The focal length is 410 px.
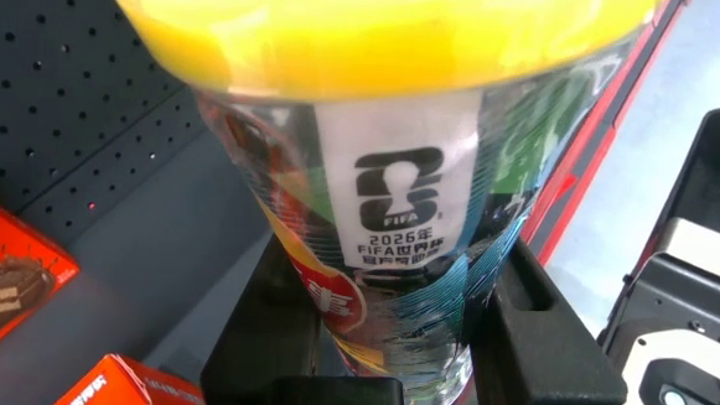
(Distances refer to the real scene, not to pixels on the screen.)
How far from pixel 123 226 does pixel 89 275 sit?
5.1 cm

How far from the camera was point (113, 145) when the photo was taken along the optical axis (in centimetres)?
35.8

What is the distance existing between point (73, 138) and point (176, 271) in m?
0.139

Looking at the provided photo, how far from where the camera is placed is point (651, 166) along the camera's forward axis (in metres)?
1.514

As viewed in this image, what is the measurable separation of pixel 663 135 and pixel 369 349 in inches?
76.31

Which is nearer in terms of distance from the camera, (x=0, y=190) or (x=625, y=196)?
(x=0, y=190)

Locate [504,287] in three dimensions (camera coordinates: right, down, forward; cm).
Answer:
(2.7, 1.6, 7.7)

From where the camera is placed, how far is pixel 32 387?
0.929 ft

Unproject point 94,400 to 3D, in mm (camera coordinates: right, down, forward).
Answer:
(-117, 87, 175)

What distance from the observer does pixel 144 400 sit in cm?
17.5

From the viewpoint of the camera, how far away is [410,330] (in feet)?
0.236

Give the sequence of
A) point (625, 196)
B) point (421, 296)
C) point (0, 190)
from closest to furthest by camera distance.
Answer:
point (421, 296), point (0, 190), point (625, 196)

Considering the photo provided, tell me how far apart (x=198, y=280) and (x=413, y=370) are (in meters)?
0.277

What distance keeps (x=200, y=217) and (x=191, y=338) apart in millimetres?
112

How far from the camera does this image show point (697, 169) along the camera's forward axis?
45.2 centimetres

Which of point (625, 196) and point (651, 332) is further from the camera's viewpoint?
point (625, 196)

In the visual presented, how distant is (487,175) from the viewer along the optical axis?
4.8cm

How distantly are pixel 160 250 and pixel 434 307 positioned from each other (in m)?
0.333

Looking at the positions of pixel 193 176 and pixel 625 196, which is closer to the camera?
pixel 193 176

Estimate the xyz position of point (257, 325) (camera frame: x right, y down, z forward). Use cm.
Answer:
(-1.8, 2.1, 6.9)

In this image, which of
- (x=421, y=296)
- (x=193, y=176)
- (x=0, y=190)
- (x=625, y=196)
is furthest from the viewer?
(x=625, y=196)

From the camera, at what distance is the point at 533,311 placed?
0.070m

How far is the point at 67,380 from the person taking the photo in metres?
0.283
